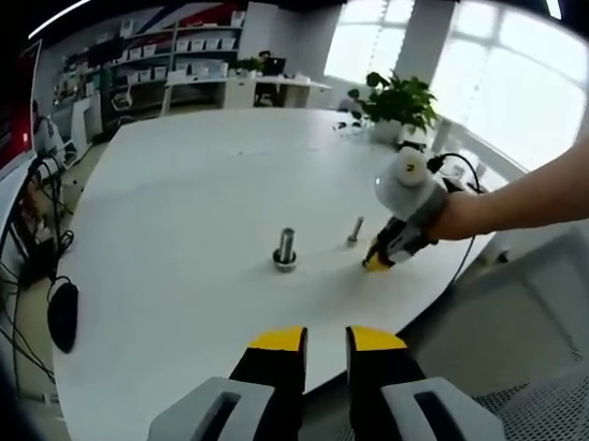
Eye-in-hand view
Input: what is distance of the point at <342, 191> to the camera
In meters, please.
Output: 0.545
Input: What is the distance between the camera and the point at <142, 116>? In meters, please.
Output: 3.217
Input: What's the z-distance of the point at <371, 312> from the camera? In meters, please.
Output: 0.295
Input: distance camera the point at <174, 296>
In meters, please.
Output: 0.274
